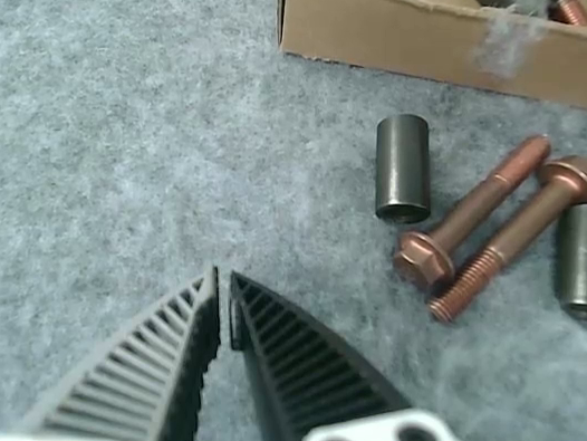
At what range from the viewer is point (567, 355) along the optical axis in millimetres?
160

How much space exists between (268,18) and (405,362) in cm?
13.9

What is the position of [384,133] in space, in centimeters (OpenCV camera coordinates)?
(3.1, -2.9, 17.0)

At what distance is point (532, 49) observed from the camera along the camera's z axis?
177 mm

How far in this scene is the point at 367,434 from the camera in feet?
0.250

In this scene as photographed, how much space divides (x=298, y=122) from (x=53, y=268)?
9.8 centimetres

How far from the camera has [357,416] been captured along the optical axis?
0.084 metres

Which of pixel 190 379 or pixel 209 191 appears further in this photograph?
pixel 209 191

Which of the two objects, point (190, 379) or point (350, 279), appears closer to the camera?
point (190, 379)

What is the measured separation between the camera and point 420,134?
0.548 ft

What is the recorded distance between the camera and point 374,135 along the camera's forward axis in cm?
18.5

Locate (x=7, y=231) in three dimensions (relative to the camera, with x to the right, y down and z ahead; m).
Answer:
(-0.097, 0.004, 0.168)

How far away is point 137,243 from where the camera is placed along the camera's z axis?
16.6 centimetres

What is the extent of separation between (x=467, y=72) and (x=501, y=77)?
0.041 ft

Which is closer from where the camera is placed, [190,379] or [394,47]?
[190,379]

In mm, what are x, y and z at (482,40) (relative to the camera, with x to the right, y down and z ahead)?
(66, -63, 177)

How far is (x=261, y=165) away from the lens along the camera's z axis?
0.583 ft

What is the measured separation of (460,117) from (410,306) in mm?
77

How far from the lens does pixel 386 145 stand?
0.170 meters

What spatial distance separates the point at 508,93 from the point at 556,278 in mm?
74
